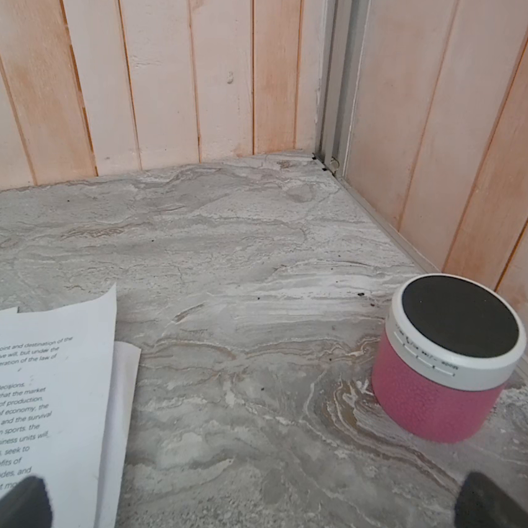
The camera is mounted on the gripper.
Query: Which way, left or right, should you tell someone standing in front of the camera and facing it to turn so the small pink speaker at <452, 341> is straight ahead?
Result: left
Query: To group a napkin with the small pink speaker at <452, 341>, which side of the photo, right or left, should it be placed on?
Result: right
